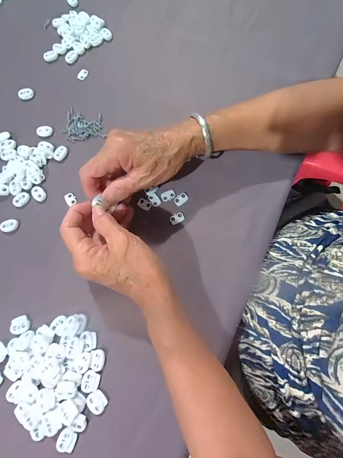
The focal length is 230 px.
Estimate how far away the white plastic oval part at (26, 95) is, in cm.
34.9
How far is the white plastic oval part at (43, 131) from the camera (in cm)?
33.2
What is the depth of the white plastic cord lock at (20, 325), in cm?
27.5
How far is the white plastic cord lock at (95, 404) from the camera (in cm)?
25.4
